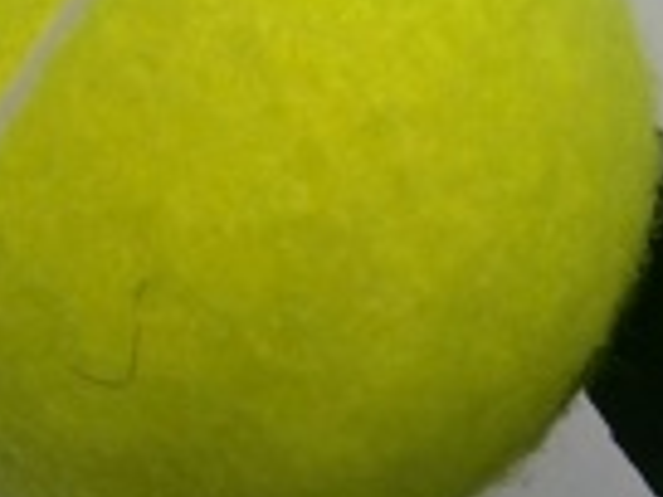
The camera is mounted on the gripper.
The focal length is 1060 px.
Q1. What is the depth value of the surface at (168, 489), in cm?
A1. 7.2 cm

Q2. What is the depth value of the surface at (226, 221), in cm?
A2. 6.5 cm

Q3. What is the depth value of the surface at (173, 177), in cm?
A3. 6.5 cm

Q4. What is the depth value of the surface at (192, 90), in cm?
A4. 6.5 cm

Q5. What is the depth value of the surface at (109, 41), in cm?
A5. 6.5 cm

